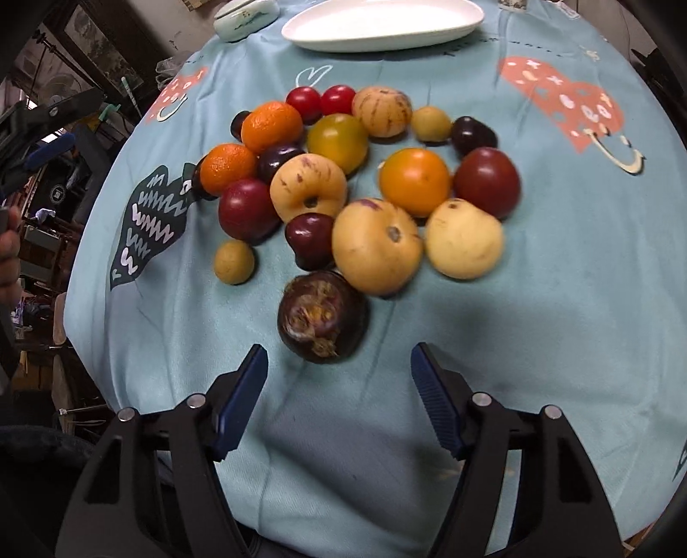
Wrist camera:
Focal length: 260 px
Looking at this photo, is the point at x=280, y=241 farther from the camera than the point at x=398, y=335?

yes

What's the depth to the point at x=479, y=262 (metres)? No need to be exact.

0.11 meters

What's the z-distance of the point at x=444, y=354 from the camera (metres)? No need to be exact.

0.12 meters

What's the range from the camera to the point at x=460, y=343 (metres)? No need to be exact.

0.12 meters

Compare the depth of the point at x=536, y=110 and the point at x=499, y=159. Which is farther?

the point at x=536, y=110

